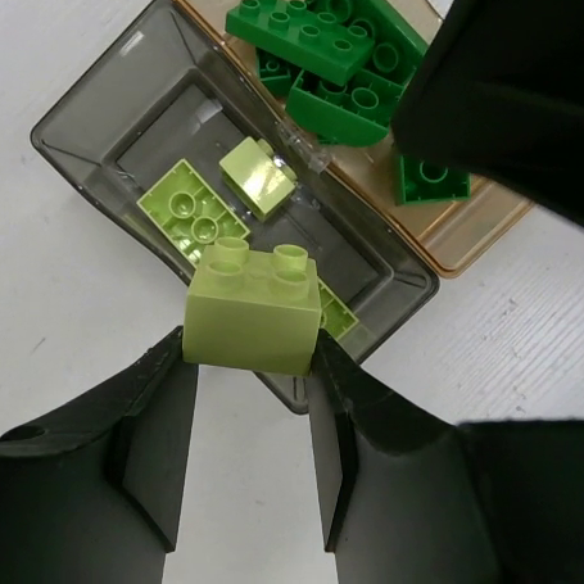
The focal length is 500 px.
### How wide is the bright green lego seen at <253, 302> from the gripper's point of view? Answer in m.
Approximately 0.030 m.

